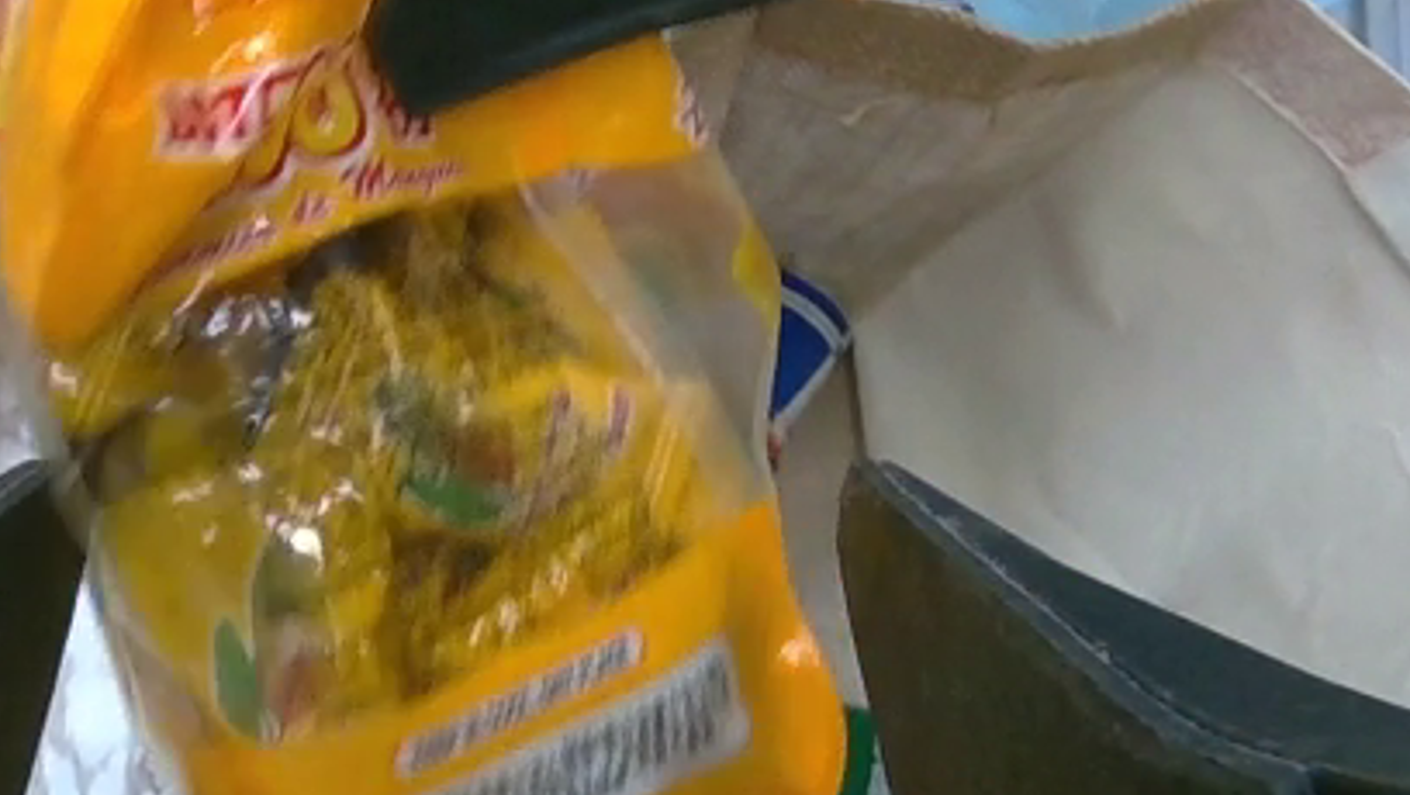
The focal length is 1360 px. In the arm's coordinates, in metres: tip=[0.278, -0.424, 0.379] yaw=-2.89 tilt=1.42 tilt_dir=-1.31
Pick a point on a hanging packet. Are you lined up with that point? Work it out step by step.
Hanging packet: pixel (437, 620)
Where the gripper would land if lowered vertically: (461, 524)
Gap right in the image ≈ -0.003 m
Gap up in the image ≈ -0.009 m
Image right, in the arm's axes = (cos(yaw), sin(yaw)) = (cos(-2.89), sin(-2.89)) = (-0.969, -0.249)
Image up, in the arm's axes = (-sin(yaw), cos(yaw)) = (0.249, -0.969)
Move = gap right × image right + gap up × image up = -0.003 × (-0.969, -0.249) + (-0.009) × (0.249, -0.969) = (0.001, 0.009) m
Goal = tip + move = (0.278, -0.424) + (0.001, 0.009) = (0.279, -0.415) m
Length of the move = √(0.001² + 0.009²) = 0.009 m
Lined up (within 0.02 m)? 0.009 < 0.02, so yes
